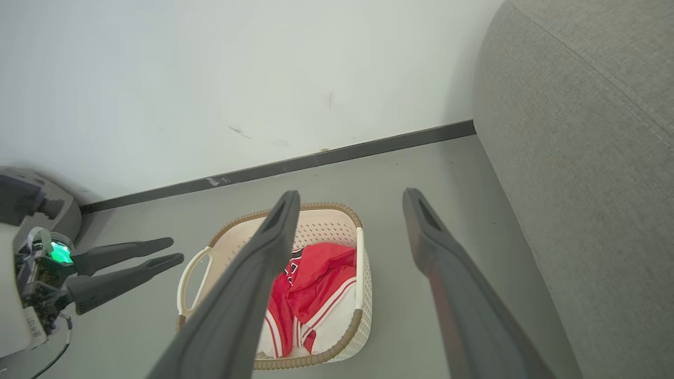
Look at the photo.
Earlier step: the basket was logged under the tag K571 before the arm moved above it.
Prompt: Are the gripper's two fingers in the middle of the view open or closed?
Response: The two fingers are open, with a gap between them.

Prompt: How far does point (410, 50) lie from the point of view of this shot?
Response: 464 mm

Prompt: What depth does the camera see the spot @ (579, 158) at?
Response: 205 mm

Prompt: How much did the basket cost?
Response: Can't tell from the photo

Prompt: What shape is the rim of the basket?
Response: A rectangle with rounded corners

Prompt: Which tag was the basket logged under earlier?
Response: The basket was logged under the tag K571.

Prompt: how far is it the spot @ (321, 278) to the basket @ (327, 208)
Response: 128 mm

